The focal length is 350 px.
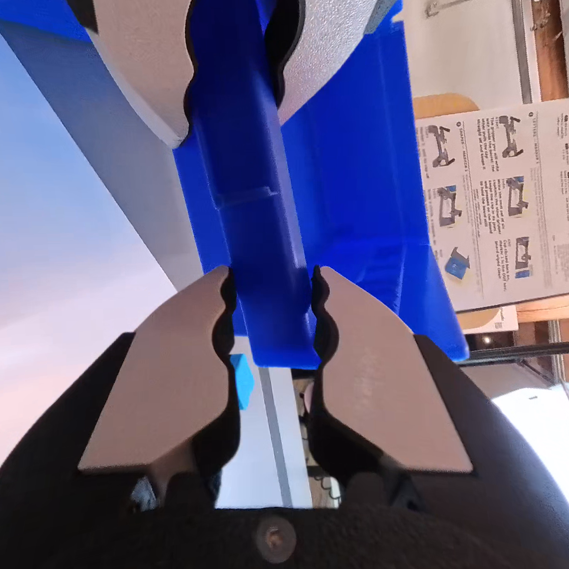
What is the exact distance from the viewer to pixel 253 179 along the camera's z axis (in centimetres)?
11.7

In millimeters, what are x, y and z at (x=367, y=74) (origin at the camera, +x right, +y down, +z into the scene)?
(77, -195, 335)

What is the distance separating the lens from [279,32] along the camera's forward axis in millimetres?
108

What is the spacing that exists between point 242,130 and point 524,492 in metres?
0.114

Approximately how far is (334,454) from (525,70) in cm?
523.8

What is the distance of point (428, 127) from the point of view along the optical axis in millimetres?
510

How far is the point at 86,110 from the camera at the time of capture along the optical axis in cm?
24.7

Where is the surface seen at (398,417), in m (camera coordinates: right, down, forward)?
(0.023, 0.027, 0.071)

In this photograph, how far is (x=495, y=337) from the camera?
15.202 ft

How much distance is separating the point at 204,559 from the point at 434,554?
0.102ft

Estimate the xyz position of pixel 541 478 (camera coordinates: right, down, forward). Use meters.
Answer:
(0.044, 0.034, 0.061)

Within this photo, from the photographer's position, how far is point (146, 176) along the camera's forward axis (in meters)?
0.310

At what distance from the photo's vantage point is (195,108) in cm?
11.4

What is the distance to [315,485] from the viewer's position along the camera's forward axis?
4.100m

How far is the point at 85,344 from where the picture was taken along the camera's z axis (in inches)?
8.41
